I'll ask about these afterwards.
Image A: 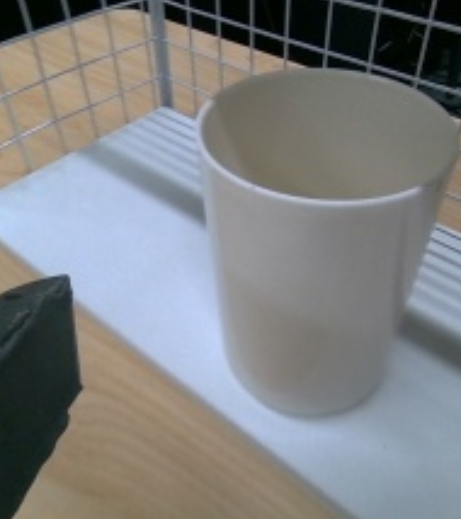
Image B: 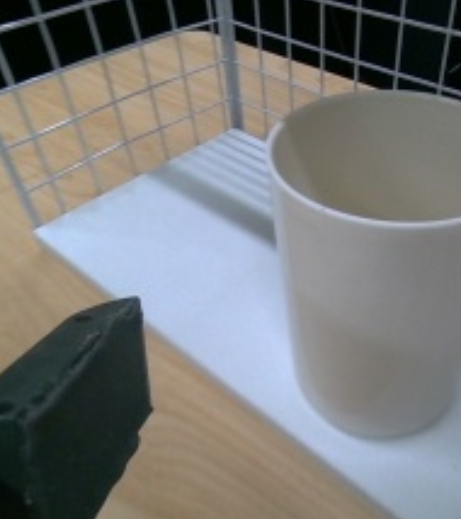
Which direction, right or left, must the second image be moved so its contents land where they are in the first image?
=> left
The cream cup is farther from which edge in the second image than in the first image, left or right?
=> left
